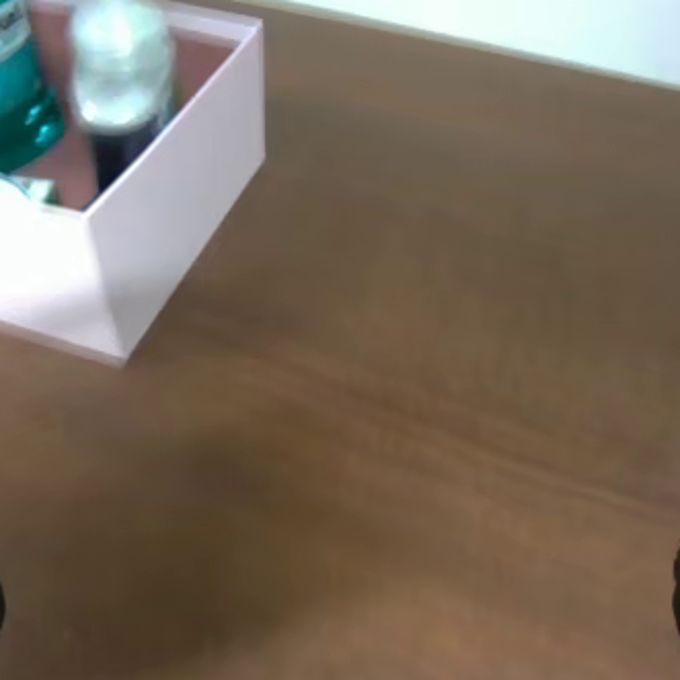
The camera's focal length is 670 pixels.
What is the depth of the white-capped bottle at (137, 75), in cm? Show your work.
Physical span ~ 4.6 cm
Edges: (73, 79), (173, 73)
Span in the image = sqrt((173 - 73)**2 + (79 - 73)**2) = 100 px
Depth = focal length * physical span / span in the image = 670 * 4.6 / 100 = 30.8 cm
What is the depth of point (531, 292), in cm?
37.9
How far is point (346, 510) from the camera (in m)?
0.284
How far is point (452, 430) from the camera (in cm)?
31.3
